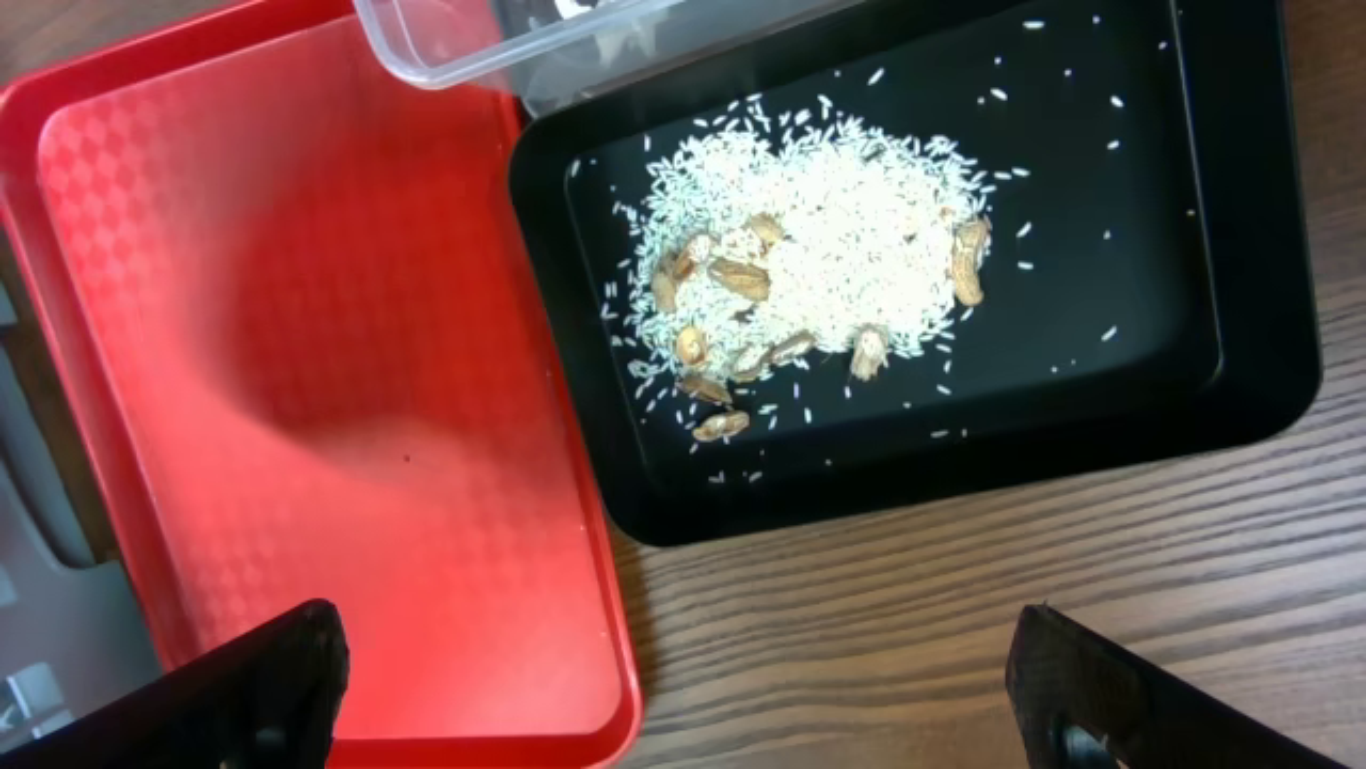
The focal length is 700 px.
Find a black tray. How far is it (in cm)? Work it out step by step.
Position in the image: (1198, 383)
Endpoints: (550, 312), (1296, 179)
Size in pixels = √((1296 - 550)² + (312 - 179)²) = 758 px
Real size ≈ 27.3 cm
Distance = focal length × real size / size in pixels = 700 × 27.3 / 758 = 25.2 cm
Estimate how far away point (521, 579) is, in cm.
36.5
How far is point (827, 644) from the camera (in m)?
0.339
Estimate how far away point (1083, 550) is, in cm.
30.5
